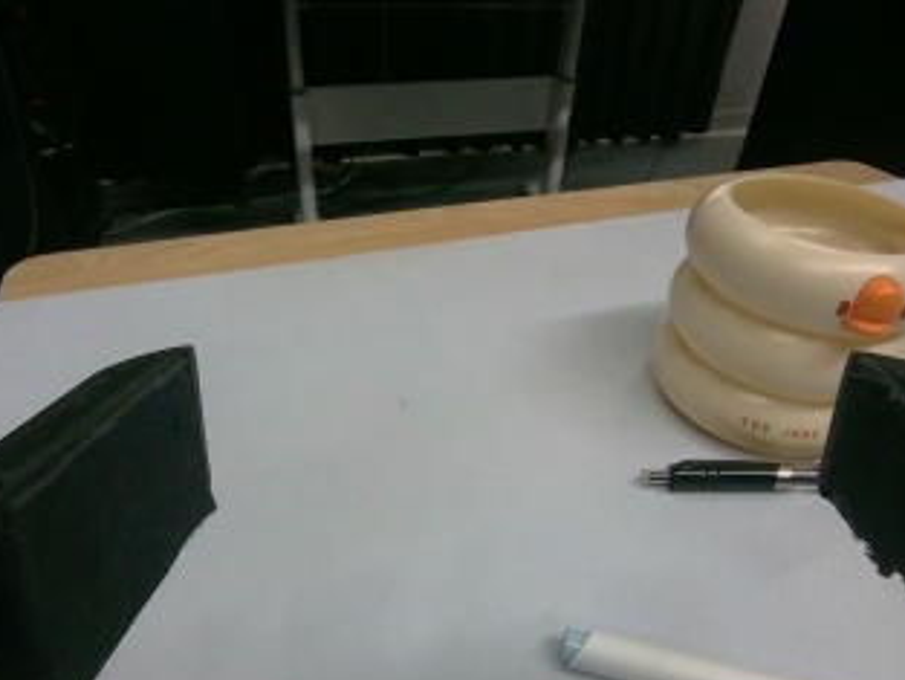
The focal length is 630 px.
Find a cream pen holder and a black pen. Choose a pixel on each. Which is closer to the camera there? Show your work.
Cream pen holder: at (816, 270), depth ~ 22.5 cm
Black pen: at (689, 476), depth ~ 25.6 cm
Depths: 22.5 < 25.6
Closer to the camera: cream pen holder
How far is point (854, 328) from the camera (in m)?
0.22
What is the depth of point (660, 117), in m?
2.42
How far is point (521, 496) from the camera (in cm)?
25.4
